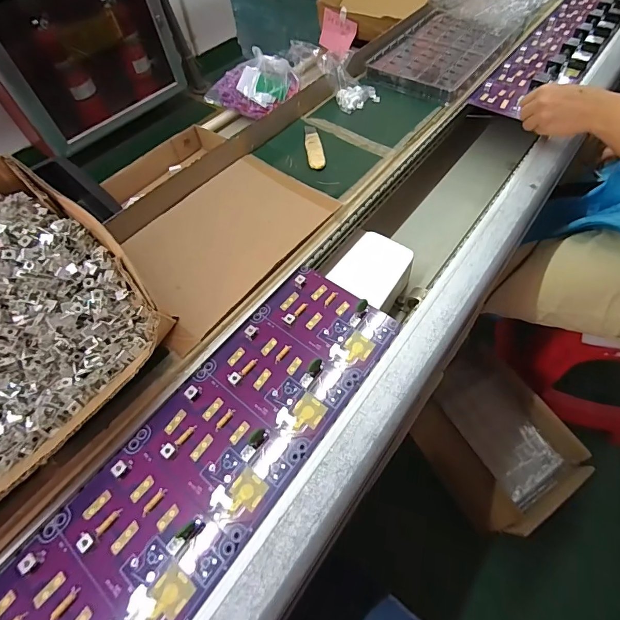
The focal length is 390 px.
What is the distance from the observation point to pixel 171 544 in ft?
1.18

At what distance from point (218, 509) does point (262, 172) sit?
418 mm

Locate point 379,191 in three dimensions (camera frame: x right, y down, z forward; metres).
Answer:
(0.105, -0.179, 0.556)

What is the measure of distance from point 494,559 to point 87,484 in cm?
93.1

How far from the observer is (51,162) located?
0.59 m

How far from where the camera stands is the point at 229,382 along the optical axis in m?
0.42

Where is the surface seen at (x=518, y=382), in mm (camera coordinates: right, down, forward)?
(496, 162, 927)

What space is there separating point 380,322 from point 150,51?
2051 mm

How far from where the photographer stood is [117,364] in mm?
398

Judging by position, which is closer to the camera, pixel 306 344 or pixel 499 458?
pixel 306 344

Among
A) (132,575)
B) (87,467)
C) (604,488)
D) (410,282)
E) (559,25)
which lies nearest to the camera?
(132,575)

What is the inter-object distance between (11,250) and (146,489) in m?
0.26

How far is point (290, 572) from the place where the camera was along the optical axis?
0.33m

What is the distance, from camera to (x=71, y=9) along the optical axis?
4.920 ft

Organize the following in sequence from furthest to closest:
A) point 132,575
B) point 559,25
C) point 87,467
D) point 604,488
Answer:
1. point 604,488
2. point 559,25
3. point 87,467
4. point 132,575

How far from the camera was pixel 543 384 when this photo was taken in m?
0.97

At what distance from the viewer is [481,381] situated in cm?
98.4

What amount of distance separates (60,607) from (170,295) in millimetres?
274

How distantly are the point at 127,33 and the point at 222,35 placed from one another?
2.351 feet

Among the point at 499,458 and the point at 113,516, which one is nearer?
the point at 113,516

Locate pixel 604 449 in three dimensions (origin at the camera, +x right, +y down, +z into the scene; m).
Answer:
(0.748, 0.342, 1.002)

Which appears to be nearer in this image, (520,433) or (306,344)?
(306,344)

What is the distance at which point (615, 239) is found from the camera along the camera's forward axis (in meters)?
0.65
